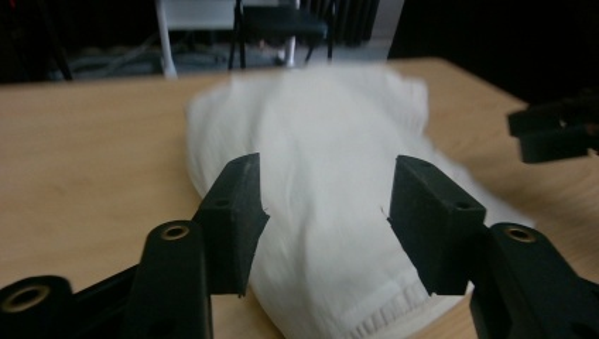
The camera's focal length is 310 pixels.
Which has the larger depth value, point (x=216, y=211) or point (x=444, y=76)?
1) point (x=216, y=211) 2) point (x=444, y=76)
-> 2) point (x=444, y=76)
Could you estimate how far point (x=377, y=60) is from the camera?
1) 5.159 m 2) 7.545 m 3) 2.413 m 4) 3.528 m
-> 3) 2.413 m
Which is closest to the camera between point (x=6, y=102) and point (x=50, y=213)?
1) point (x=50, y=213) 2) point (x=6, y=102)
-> 1) point (x=50, y=213)
